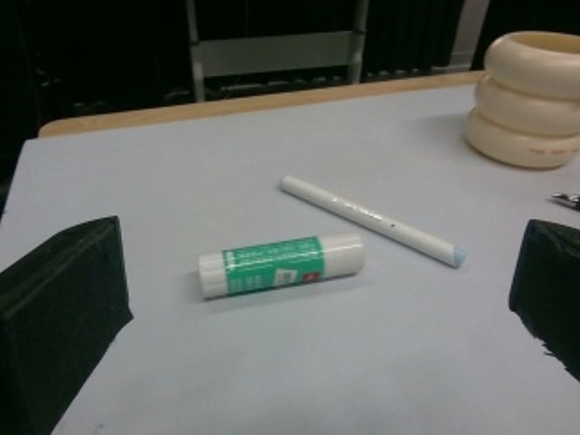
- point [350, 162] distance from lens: 36.3 cm
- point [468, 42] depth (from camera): 276.9 cm
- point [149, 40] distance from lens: 152.8 cm
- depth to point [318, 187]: 30.7 cm
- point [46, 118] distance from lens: 130.8 cm
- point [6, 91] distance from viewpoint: 114.3 cm
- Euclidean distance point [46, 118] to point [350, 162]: 132.4 cm
